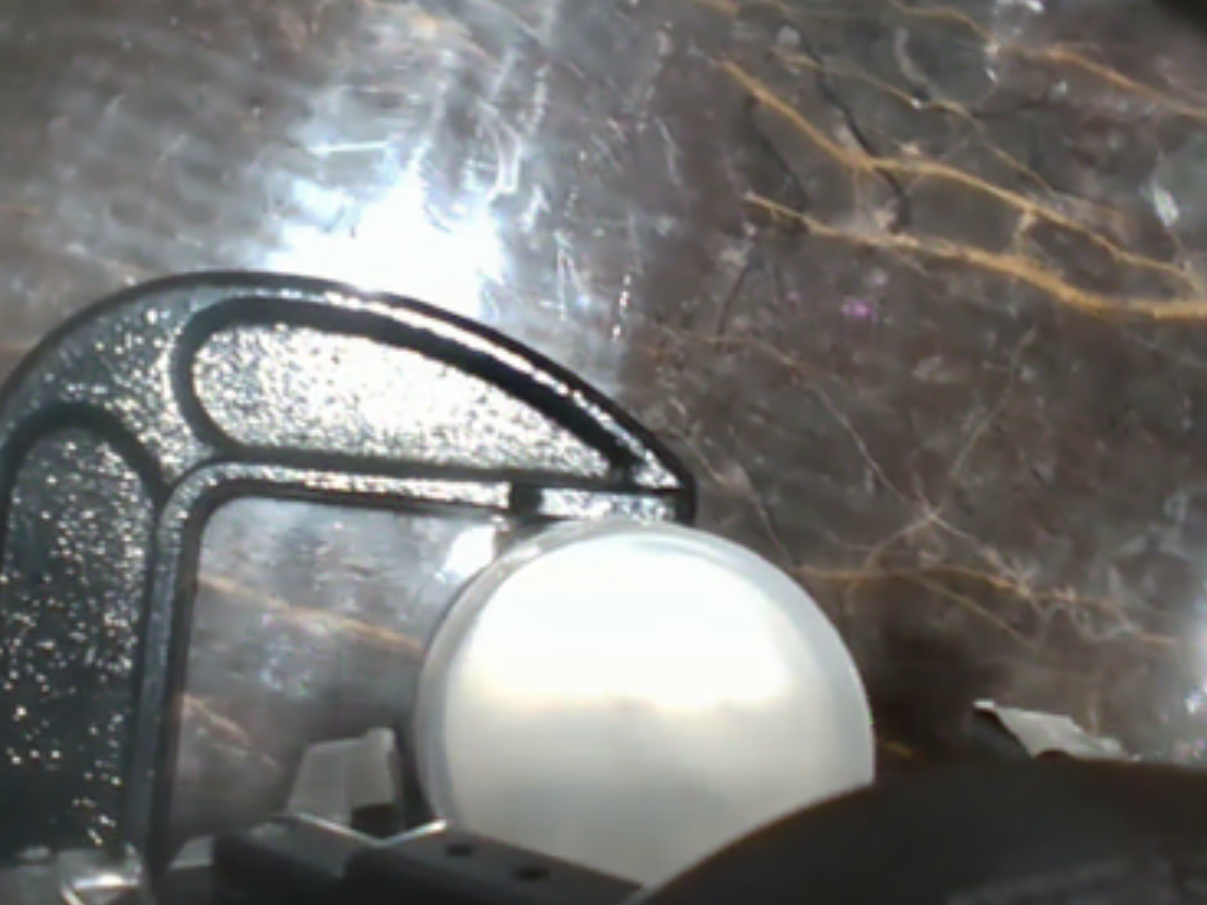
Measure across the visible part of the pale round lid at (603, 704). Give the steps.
True span ≈ 6.2 cm
Opposite edges: (428, 789), (816, 603)
Span in pixels = sqrt((816 - 428)^2 + (789 - 603)^2) = 430 px
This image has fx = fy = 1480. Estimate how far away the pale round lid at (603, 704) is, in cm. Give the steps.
Distance = focal length * true span / span in pixels = 1480 * 6.2 / 430 = 21.3 cm
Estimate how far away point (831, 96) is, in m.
0.311
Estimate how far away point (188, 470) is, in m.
0.282
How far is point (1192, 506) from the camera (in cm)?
30.8
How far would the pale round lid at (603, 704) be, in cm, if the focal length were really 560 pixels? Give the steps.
Distance = focal length * true span / span in pixels = 560 * 6.2 / 430 = 8.1 cm
